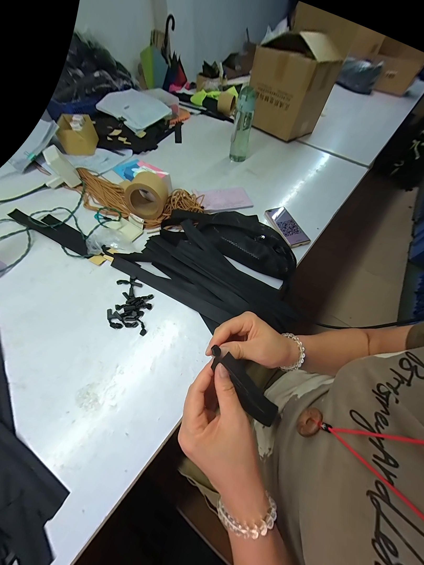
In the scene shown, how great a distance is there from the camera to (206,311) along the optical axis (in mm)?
409

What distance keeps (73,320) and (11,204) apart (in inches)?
17.77

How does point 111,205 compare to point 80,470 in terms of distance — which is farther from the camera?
point 111,205

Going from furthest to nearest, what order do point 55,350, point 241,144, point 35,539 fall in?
point 241,144, point 55,350, point 35,539

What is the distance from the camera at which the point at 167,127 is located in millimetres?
842

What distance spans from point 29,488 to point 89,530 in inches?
4.13

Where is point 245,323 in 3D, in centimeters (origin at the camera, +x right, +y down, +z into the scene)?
(4.8, 5.8, 25.4)

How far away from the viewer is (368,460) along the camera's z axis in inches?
6.33

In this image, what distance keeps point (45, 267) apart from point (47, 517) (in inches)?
17.89

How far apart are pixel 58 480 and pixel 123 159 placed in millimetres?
913

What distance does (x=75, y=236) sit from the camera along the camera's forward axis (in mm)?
498

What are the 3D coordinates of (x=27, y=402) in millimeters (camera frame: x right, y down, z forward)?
(-322, 210, 313)

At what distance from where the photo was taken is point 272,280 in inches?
18.48

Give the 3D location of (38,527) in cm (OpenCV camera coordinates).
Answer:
(-23.4, 33.1, 24.2)

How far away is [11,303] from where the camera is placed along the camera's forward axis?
39.6 cm

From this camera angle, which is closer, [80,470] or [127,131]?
[80,470]

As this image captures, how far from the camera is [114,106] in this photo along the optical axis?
0.76m

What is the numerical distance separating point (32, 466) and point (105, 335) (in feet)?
0.67

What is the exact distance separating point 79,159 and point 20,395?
78.2 centimetres

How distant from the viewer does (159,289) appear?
0.44 meters

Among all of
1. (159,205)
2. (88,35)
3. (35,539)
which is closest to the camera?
(35,539)

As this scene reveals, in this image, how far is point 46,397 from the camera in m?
0.32

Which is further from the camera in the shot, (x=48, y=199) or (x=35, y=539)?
(x=48, y=199)
